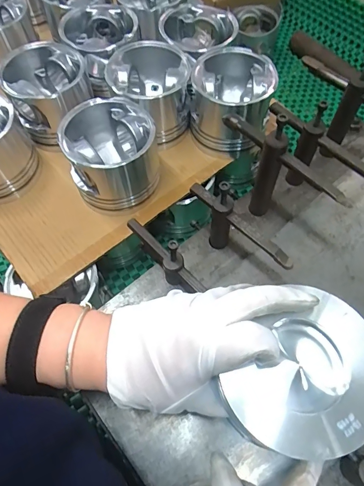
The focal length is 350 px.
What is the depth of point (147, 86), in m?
0.453
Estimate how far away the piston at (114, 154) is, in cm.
45.2
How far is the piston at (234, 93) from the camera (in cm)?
49.4
